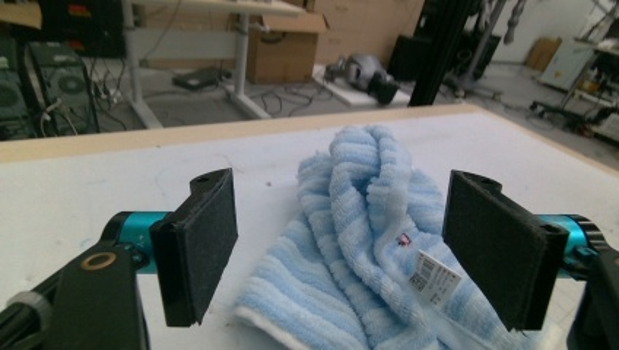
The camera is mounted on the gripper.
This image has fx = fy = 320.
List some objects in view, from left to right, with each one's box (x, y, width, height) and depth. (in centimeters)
1. white desk: [0, 105, 619, 244], 24.2 cm
2. black computer tower: [0, 38, 38, 103], 111.5 cm
3. black computer tower: [28, 42, 71, 95], 125.2 cm
4. light blue striped towel: [235, 127, 326, 223], 20.4 cm
5. brown cardboard box: [247, 13, 80, 70], 233.5 cm
6. brown cardboard box: [526, 38, 35, 33], 424.2 cm

